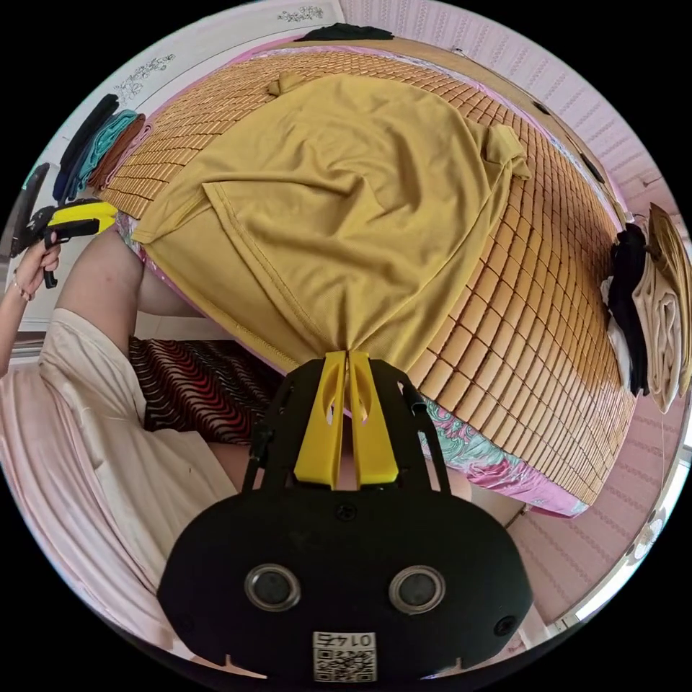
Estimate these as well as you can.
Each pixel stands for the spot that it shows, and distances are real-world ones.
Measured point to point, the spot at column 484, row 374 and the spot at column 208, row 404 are 348 millimeters apart.
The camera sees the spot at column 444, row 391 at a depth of 170 millimeters.
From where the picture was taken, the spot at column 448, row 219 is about 158 millimeters away.
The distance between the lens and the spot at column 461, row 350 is 168 millimeters.
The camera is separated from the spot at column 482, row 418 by 171 millimeters.
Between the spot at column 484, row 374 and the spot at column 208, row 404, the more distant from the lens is the spot at column 208, row 404.
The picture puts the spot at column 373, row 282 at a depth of 159 millimeters.
